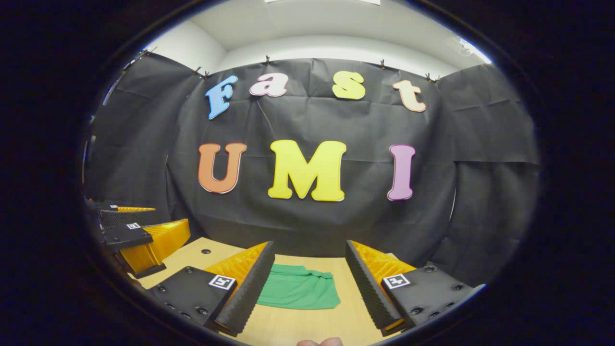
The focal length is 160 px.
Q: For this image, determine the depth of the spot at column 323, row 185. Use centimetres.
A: 68.3 cm.
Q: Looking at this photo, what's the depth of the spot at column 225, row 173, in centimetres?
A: 69.2 cm.
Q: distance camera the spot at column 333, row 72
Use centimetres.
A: 74.0 cm.
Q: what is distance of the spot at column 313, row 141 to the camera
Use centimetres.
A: 71.0 cm.
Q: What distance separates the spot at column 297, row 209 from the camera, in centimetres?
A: 68.1 cm.
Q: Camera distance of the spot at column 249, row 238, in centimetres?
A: 68.8 cm.
